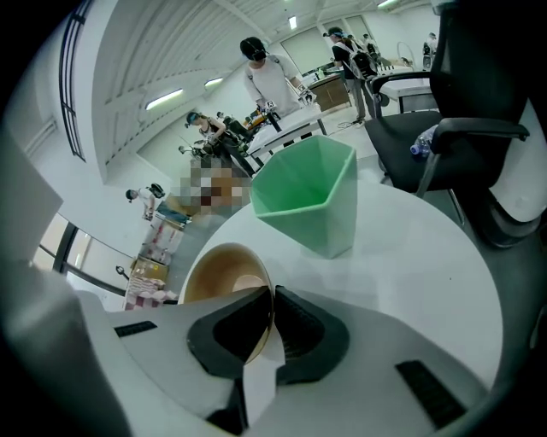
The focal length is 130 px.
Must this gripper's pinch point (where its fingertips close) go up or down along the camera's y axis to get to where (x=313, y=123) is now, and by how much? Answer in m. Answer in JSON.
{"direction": "up", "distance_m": 0.799}

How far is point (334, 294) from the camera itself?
101mm

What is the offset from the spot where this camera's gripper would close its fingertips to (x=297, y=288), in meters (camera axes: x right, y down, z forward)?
(0.032, 0.014, 0.017)

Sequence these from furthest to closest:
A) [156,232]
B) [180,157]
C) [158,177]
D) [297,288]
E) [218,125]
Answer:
1. [180,157]
2. [158,177]
3. [156,232]
4. [218,125]
5. [297,288]

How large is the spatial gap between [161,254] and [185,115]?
503.7cm

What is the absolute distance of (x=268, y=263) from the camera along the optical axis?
16.0 cm

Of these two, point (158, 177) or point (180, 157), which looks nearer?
point (158, 177)

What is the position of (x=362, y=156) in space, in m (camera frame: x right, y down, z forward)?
(1.058, -0.792, 1.261)

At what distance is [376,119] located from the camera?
18.42 inches

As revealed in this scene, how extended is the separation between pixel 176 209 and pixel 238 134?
2517 millimetres

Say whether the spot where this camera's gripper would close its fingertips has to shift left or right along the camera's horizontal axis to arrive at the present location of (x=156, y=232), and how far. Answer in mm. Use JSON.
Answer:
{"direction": "left", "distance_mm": 2650}

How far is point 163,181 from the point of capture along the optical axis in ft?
9.439

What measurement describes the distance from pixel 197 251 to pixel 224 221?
0.697 meters

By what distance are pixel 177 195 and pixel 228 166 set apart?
7.314 feet

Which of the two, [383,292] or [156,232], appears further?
[156,232]

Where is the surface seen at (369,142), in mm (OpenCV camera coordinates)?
(1257, -1065, 1302)

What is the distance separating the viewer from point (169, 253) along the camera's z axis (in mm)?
2428

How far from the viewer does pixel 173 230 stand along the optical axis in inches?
94.98

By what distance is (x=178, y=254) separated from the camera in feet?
7.403

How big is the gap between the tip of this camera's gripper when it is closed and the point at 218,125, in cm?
238.2

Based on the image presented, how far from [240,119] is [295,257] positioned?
6089 millimetres

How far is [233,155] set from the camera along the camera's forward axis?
6.835 feet

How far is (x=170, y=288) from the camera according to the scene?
183.4 cm

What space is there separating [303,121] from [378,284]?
107.9 cm

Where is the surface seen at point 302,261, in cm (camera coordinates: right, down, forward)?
(3.1, 4.2, 13.5)

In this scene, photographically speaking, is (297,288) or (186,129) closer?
(297,288)

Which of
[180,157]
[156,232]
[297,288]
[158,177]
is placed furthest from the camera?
[180,157]
